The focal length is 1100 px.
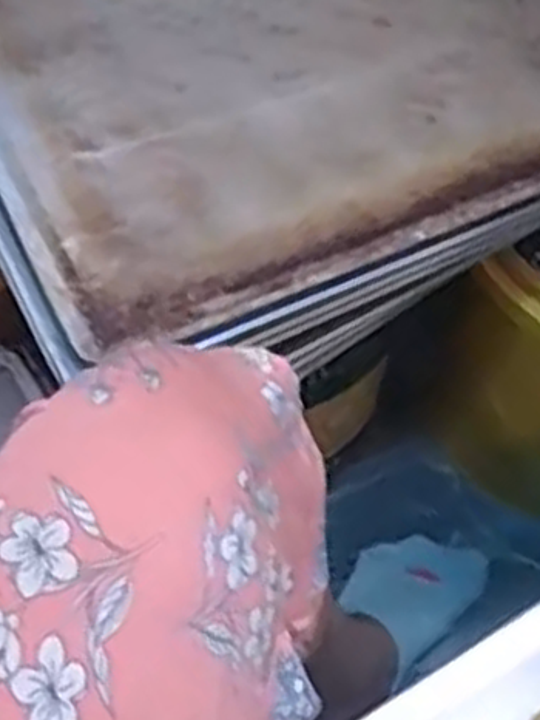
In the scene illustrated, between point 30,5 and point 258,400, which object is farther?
point 30,5

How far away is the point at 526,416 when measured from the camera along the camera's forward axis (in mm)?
875

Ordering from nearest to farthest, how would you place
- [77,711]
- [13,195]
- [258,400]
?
[77,711] < [258,400] < [13,195]

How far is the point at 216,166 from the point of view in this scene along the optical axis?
0.58 meters

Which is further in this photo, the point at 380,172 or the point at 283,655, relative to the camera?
the point at 380,172

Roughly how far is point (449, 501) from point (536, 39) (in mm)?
471

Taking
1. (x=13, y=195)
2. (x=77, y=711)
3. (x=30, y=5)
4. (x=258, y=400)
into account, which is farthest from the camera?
(x=30, y=5)

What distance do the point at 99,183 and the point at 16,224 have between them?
49 mm

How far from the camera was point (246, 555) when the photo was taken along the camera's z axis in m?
0.47

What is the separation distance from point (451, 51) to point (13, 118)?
9.95 inches

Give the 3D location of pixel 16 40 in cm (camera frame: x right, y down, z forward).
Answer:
(-13.8, -17.4, 60.8)

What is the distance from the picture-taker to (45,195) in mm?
556

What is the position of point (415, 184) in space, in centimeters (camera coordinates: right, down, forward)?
(7.7, -9.3, 57.5)

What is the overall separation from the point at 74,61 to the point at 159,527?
0.29m

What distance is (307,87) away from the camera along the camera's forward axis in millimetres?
616

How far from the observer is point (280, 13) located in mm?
636

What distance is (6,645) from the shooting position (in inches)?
16.15

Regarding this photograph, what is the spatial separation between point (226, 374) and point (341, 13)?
26.9 centimetres

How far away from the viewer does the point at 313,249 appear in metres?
0.55

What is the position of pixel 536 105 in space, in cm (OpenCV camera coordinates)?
(15.1, -14.4, 61.1)

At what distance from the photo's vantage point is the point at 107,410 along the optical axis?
1.491ft

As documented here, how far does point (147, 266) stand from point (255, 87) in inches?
5.30
